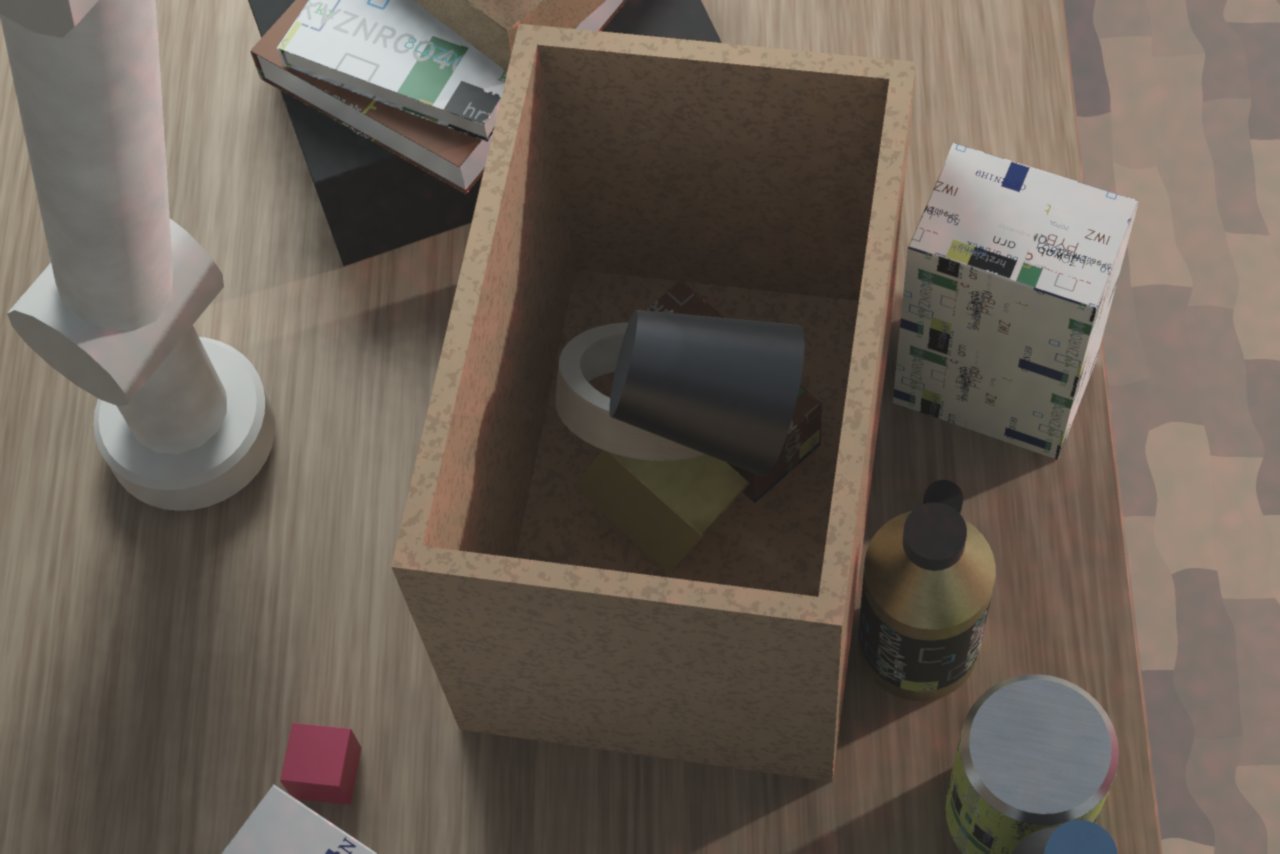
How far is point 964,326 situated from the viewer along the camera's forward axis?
1102 millimetres

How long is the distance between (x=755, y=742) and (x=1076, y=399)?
26.0 centimetres

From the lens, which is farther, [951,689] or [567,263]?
[567,263]

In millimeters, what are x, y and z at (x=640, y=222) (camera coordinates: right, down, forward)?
(0, -115, 1198)

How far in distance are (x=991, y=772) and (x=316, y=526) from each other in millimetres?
414

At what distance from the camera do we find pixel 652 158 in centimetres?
113.9

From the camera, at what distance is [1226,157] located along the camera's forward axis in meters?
2.005

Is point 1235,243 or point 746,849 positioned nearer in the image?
point 746,849

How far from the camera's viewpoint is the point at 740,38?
133.0 centimetres

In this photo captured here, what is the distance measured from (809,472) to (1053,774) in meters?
0.259

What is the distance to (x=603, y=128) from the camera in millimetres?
1121

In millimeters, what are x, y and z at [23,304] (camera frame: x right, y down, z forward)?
(-306, -61, 1053)

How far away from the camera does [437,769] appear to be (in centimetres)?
112.5

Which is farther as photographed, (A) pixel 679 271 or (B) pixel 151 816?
(A) pixel 679 271

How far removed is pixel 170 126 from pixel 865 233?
453 millimetres

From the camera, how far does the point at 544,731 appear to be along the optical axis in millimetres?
1113

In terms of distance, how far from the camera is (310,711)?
3.755 ft
